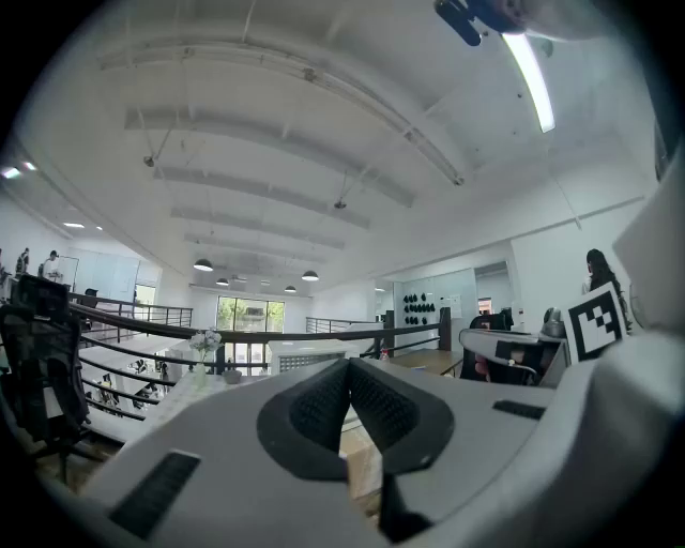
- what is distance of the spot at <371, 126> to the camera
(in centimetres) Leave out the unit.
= 174.6
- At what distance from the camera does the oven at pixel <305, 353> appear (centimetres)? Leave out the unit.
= 65.9
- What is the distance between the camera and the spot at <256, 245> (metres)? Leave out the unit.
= 4.735
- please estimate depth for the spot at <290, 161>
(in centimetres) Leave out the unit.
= 235.4
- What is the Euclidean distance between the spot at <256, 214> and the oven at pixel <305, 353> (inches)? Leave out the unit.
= 159.2
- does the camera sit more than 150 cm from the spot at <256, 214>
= yes
